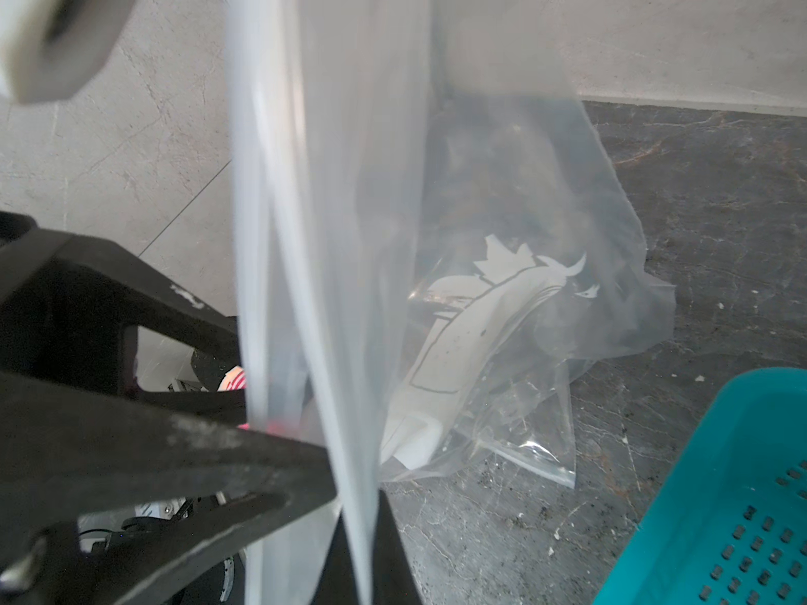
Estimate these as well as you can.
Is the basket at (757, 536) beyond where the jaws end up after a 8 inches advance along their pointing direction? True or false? false
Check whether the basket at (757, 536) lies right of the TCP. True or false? true
